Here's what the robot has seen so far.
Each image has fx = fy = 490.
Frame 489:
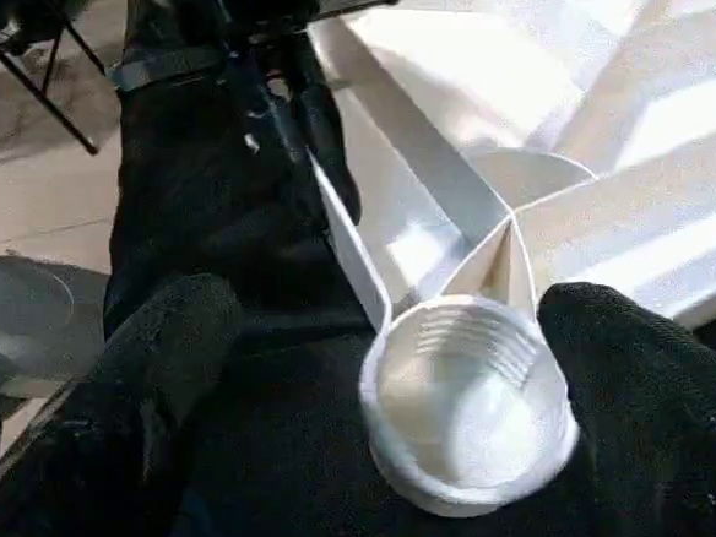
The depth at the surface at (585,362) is 3.2 inches.
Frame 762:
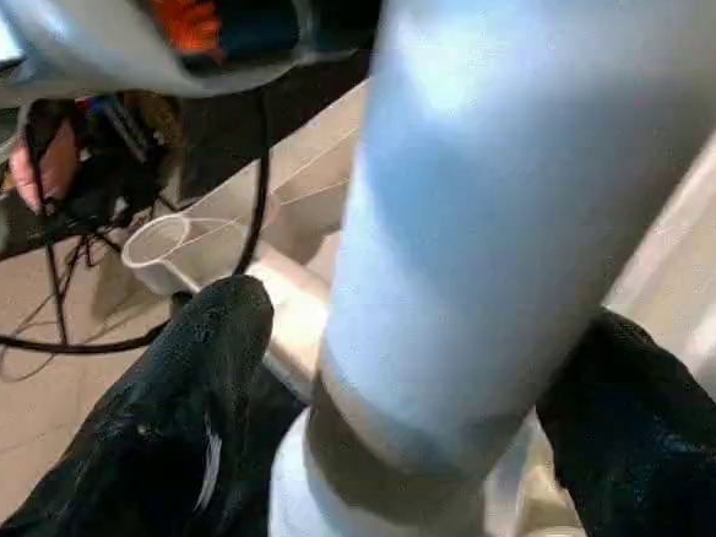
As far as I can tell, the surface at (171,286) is 14.1 inches from the camera.
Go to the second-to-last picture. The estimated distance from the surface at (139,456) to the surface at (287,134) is 6.0 inches.
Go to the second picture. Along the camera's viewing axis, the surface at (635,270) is 9.8 inches out.
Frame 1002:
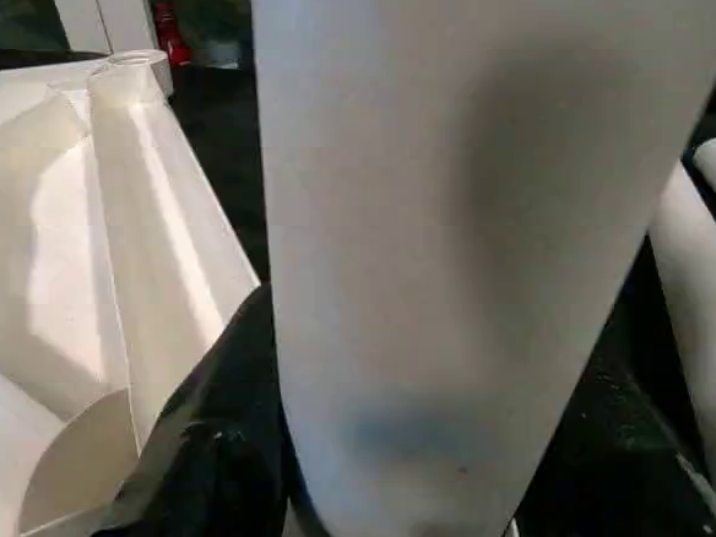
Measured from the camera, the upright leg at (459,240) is 1.8 inches away.
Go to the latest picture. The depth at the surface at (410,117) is 1.6 inches.
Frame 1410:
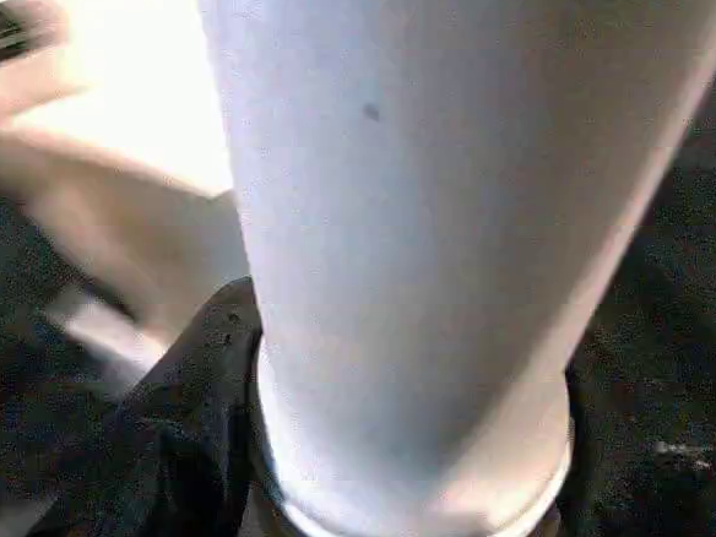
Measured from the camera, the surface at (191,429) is 2.6 inches away.
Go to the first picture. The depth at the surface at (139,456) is 2.5 inches.
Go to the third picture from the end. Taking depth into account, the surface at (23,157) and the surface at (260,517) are 53.1 inches apart.
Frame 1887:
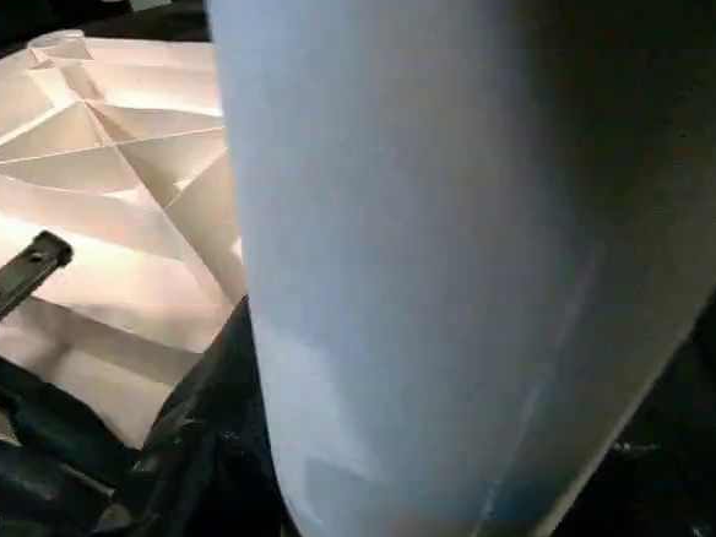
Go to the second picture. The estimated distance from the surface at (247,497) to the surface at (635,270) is 8.9 inches.
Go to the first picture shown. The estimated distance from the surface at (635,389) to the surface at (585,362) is 0.5 inches.
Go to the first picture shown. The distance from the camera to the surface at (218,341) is 3.5 inches.
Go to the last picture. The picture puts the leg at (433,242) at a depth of 1.7 inches.
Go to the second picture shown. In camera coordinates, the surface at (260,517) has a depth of 8.8 inches.
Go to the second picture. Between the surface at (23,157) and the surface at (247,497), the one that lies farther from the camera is the surface at (23,157).
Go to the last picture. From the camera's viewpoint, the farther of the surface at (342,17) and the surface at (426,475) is the surface at (426,475).
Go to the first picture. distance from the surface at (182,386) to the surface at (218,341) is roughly 0.6 inches
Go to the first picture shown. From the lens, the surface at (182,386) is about 2.9 inches away.
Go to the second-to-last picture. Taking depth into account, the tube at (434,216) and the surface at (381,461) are 1.6 inches apart.
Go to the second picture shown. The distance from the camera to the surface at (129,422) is 2.2 inches.
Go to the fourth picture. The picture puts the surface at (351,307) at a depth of 2.0 inches.
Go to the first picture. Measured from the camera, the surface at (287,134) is 7.6 inches away.
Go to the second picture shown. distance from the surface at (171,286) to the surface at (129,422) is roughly 12.7 inches
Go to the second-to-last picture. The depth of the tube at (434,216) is 1.7 inches.
